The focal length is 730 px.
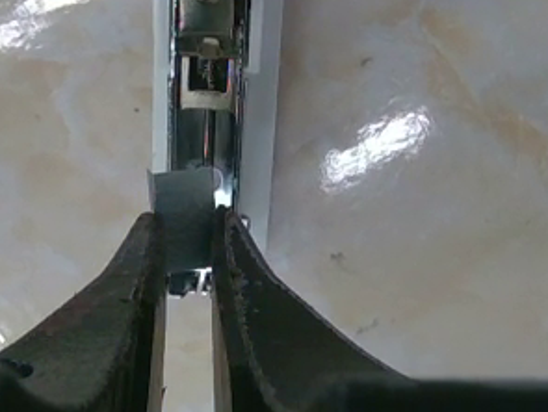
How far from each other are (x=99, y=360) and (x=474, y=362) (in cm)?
15.8

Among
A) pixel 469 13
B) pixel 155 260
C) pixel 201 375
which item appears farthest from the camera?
pixel 201 375

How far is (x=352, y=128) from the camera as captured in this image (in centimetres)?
18.4

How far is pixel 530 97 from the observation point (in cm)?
18.0

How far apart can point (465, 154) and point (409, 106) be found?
19 mm

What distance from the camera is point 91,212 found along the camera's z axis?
0.20m

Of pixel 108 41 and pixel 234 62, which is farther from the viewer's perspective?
pixel 108 41

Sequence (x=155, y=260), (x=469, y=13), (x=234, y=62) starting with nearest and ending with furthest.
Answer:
1. (x=155, y=260)
2. (x=234, y=62)
3. (x=469, y=13)

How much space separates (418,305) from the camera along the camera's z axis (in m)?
0.21

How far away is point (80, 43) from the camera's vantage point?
175mm

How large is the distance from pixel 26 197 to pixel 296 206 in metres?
0.07

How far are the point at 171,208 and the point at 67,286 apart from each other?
73mm

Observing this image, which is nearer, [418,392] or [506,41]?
[418,392]

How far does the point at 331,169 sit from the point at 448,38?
43 millimetres

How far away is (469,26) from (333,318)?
3.42 inches

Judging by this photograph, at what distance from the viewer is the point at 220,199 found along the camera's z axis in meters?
0.16

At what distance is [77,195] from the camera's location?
19.3 centimetres

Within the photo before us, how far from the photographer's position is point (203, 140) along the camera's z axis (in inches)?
6.12

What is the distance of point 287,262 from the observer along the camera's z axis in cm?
20.1

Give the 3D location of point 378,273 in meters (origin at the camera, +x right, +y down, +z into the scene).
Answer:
(0.028, 0.018, 0.202)

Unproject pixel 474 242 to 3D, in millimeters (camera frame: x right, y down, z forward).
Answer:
(52, 9, 197)

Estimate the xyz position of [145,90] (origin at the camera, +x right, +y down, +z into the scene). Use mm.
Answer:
(-32, -29, 180)
